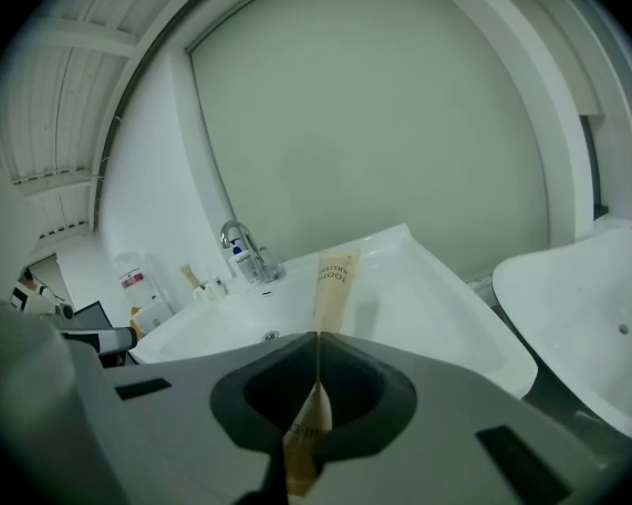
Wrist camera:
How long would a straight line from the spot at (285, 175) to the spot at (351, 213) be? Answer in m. 0.330 meters
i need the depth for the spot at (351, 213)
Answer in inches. 25.7 inches
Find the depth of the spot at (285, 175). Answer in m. 0.677 meters
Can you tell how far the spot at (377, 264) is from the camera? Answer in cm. 43.9 centimeters
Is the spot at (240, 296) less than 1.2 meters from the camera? Yep
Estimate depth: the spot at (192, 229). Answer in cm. 73.5 centimeters
